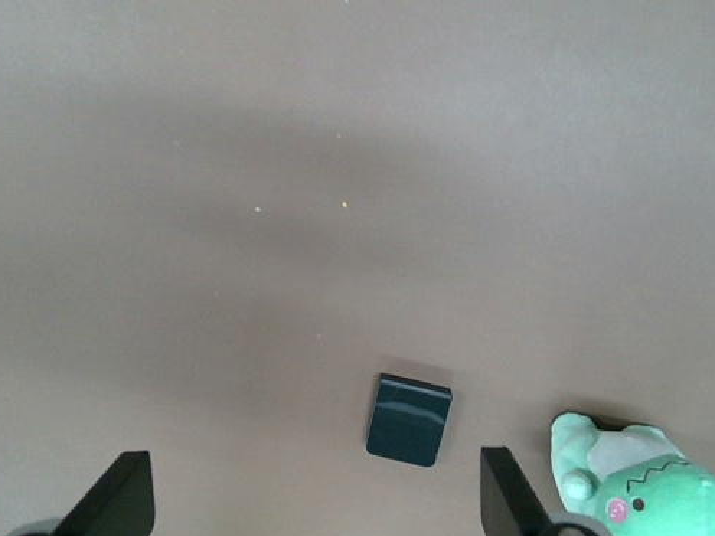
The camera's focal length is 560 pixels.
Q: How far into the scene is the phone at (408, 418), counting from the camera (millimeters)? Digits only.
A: 550
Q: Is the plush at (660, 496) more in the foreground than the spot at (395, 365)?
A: yep
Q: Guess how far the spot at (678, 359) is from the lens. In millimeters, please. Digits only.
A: 510
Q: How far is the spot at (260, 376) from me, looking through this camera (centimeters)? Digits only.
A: 57.3
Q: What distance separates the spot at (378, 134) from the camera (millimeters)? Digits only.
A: 494
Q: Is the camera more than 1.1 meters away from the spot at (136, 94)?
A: nope
